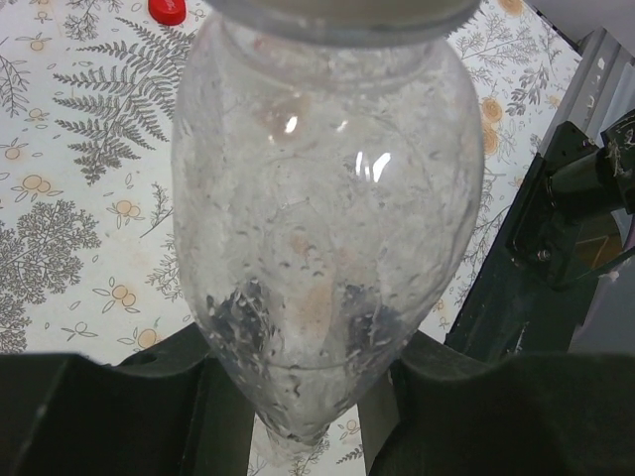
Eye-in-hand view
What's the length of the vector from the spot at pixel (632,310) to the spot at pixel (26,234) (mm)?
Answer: Approx. 572 millimeters.
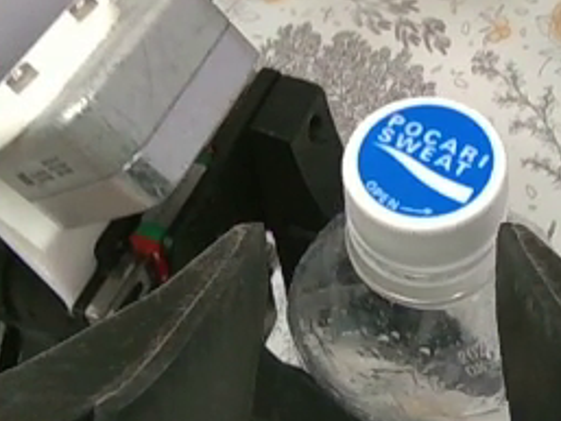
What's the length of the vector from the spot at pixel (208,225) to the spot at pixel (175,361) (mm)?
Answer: Approx. 122 millimeters.
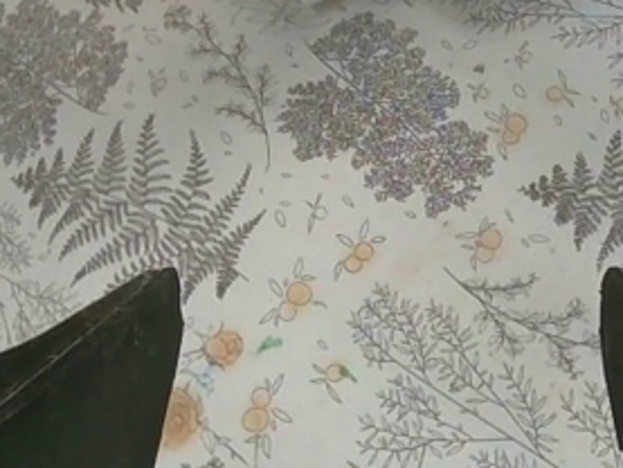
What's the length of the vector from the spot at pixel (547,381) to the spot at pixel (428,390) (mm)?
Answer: Approx. 52 millimeters.
